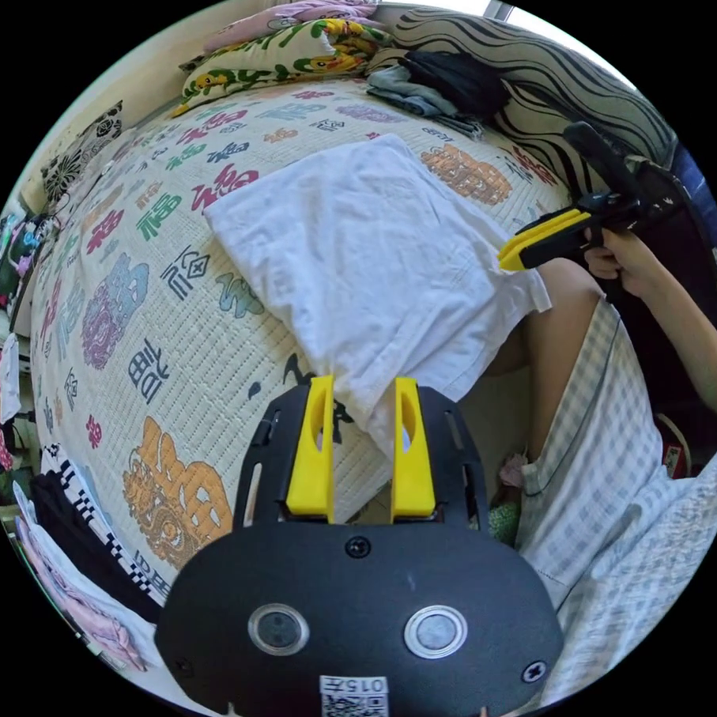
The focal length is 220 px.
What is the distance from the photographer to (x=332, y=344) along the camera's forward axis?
0.226 meters

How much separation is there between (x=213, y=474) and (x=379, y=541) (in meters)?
0.255

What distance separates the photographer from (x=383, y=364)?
0.222m

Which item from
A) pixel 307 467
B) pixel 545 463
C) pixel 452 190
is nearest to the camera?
pixel 307 467

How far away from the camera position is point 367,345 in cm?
22.7

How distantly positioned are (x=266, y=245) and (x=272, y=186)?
0.124 metres

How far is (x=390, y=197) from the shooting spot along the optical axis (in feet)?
0.900

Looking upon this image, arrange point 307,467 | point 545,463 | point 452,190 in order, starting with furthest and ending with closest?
1. point 452,190
2. point 545,463
3. point 307,467

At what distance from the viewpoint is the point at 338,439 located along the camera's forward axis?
8.64 inches

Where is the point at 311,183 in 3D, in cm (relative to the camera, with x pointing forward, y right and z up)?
(27.2, -7.2, 26.3)

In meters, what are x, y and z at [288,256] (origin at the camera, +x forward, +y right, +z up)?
(0.248, -0.084, 0.124)

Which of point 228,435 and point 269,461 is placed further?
point 228,435

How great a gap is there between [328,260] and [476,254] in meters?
0.198

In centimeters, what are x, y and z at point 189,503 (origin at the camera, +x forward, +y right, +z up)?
(19.4, -21.9, -18.0)

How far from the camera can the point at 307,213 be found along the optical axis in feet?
0.860

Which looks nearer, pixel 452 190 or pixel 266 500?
pixel 266 500

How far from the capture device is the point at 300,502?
60 mm

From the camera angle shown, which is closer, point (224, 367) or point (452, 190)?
point (224, 367)

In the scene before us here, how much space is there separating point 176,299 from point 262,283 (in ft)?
0.451

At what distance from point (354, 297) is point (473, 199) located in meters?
0.309

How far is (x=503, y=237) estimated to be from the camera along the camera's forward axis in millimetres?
272

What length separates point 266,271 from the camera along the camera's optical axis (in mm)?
243

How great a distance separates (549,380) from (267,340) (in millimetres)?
386
